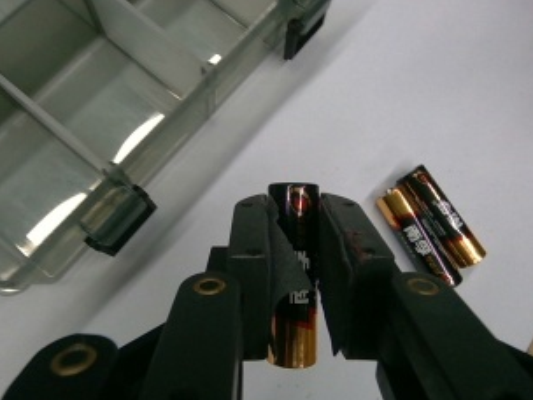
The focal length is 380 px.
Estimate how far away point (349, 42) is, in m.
0.191
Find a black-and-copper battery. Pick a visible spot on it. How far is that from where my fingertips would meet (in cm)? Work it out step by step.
Where the fingertips would meet: at (288, 234), depth ≈ 11.4 cm
Black-and-copper battery: at (397, 206), depth ≈ 16.6 cm
Ahead = object depth - fingertip depth = 16.6 - 11.4 = 5.2 cm
Right of the fingertips ≈ 5.2 cm
Down from the fingertips ≈ -0.9 cm
Total distance = sqrt(ahead^2 + right^2 + down^2) = sqrt(5.2^2 + 5.2^2 + (-0.9)^2) = 7.4 cm
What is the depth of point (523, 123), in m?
0.196
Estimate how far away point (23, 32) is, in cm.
13.5
